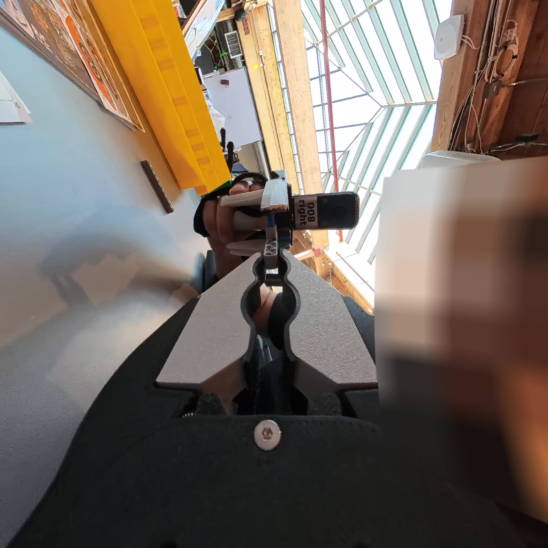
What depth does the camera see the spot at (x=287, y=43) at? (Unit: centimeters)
492.1 centimeters

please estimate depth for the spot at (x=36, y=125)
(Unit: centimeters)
13.9 centimeters

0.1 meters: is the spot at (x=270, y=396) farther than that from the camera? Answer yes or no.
Yes

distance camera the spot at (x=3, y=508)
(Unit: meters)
0.072 meters

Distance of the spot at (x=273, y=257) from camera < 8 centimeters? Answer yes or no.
No

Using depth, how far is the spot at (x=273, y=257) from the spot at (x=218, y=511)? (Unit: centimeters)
10.6 centimeters

